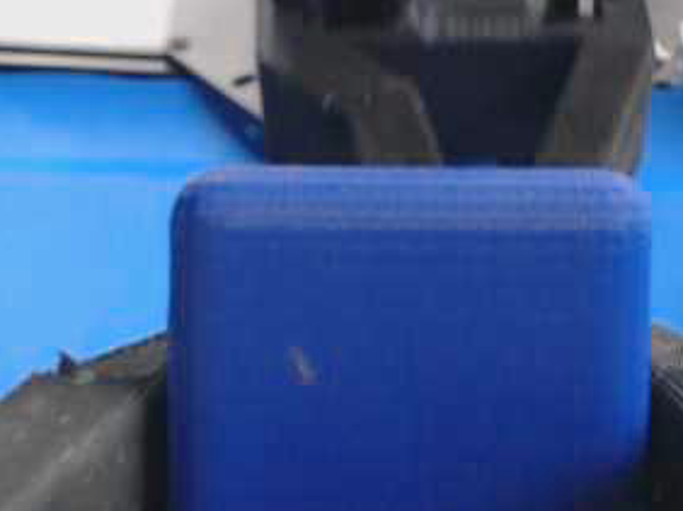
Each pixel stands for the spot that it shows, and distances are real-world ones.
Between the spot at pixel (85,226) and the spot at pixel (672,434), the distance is 49.8 cm.
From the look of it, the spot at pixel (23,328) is 57.4 cm from the camera.
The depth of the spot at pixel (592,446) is 13.3 cm.
